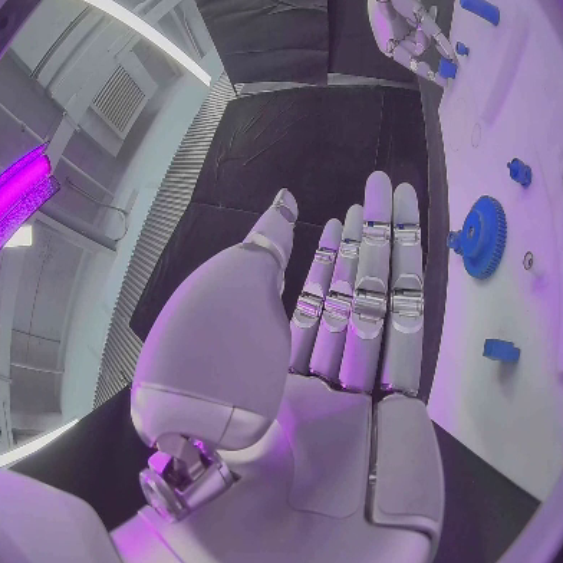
Depth of the spot at pixel (158, 96) from the viewer? The camera is 174.7 cm from the spot at pixel (158, 96).
how far away is the spot at pixel (338, 88) from the camera in this shot Depth: 89.9 cm.
Identify the one closer to the camera: the spot at pixel (129, 203) or the spot at pixel (125, 348). The spot at pixel (125, 348) is closer.
What's the camera's distance to the spot at pixel (319, 208)? Somewhere near 80.9 cm.
